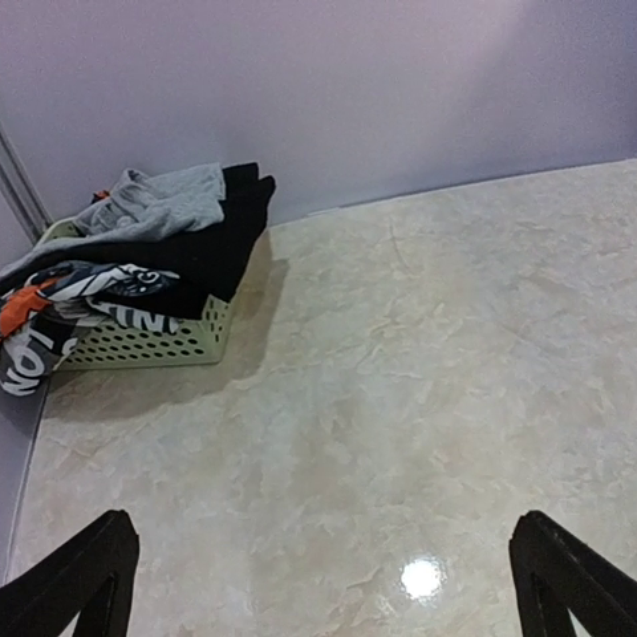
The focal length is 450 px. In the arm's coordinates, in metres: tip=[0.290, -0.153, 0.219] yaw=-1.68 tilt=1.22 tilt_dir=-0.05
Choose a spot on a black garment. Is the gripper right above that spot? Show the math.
Black garment: at (209, 258)
Going straight down, the gripper lands at: (373, 625)
Error right in the image ≈ -0.107 m
Error up in the image ≈ 0.246 m
Image right, in the arm's axes = (cos(yaw), sin(yaw)) = (cos(-1.68), sin(-1.68)) = (-0.109, -0.994)
Image up, in the arm's axes = (-sin(yaw), cos(yaw)) = (0.994, -0.109)
Move = error right × image right + error up × image up = -0.107 × (-0.109, -0.994) + 0.246 × (0.994, -0.109) = (0.256, 0.080) m
New position = tip + move = (0.290, -0.153) + (0.256, 0.080) = (0.546, -0.073) m
Length of the move = √(0.256² + 0.080²) = 0.268 m
Lined up (within 0.02 m)? 0.268 ≥ 0.02, so no
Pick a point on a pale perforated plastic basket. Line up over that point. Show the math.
Pale perforated plastic basket: at (114, 345)
Going straight down, the gripper lands at: (373, 625)
Error right in the image ≈ -0.235 m
Error up in the image ≈ 0.237 m
Image right, in the arm's axes = (cos(yaw), sin(yaw)) = (cos(-1.68), sin(-1.68)) = (-0.109, -0.994)
Image up, in the arm's axes = (-sin(yaw), cos(yaw)) = (0.994, -0.109)
Move = error right × image right + error up × image up = -0.235 × (-0.109, -0.994) + 0.237 × (0.994, -0.109) = (0.261, 0.208) m
New position = tip + move = (0.290, -0.153) + (0.261, 0.208) = (0.551, 0.055) m
Length of the move = √(0.261² + 0.208²) = 0.334 m
Lined up before moving (within 0.02 m)? 0.334 ≥ 0.02, so no
